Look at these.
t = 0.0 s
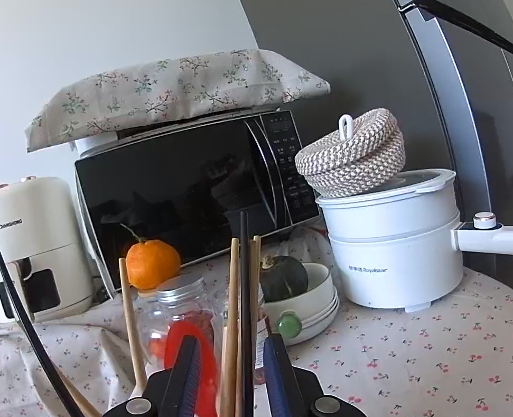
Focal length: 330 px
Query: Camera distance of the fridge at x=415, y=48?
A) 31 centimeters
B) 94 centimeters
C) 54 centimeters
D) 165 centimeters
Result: C
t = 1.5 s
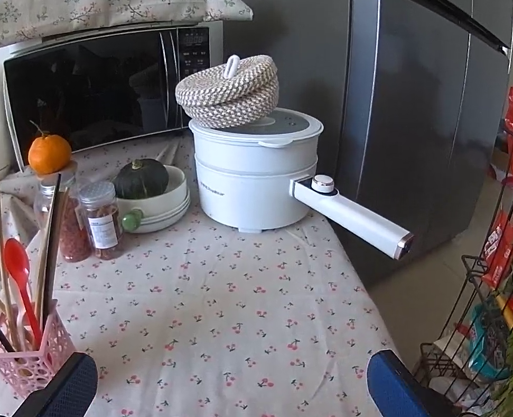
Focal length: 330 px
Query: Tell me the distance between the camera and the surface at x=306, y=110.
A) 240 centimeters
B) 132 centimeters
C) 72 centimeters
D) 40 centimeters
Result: C
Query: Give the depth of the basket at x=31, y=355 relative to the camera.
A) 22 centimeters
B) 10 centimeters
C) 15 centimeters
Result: A
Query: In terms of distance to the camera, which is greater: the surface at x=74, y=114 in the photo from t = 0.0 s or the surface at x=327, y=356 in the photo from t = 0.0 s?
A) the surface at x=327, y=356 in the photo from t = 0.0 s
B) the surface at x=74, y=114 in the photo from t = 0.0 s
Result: B
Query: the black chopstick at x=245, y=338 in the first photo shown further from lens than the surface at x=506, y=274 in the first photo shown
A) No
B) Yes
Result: A
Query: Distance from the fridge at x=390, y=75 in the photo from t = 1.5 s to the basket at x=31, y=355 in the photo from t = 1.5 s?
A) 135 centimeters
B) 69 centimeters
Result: B
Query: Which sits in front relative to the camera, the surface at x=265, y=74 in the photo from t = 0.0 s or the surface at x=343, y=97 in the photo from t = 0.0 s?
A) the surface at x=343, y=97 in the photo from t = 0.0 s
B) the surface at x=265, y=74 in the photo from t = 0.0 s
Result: B
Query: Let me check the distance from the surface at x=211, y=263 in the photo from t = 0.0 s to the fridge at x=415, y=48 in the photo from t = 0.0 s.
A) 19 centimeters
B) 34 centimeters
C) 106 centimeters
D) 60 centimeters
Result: D
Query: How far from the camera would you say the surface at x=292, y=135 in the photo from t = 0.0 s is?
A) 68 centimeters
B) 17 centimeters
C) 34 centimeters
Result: A
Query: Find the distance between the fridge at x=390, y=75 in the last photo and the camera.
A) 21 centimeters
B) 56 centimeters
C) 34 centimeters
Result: B
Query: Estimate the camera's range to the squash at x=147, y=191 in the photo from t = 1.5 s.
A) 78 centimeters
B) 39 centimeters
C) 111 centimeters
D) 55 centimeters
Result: D
